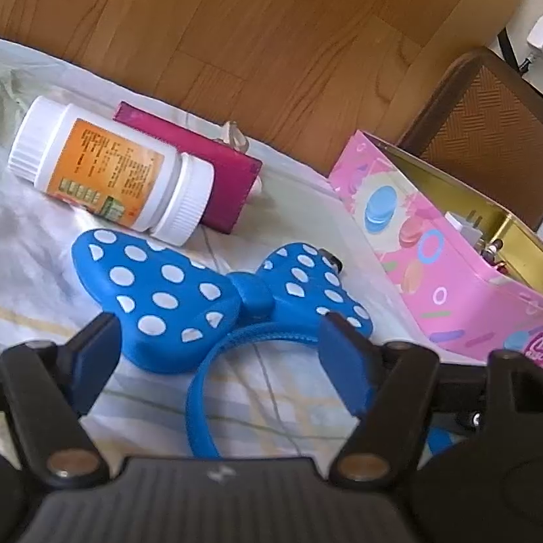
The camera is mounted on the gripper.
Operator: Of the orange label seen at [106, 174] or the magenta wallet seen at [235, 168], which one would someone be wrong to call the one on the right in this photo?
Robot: the orange label
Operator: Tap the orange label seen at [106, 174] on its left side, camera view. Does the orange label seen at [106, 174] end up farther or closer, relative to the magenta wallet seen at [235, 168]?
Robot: closer
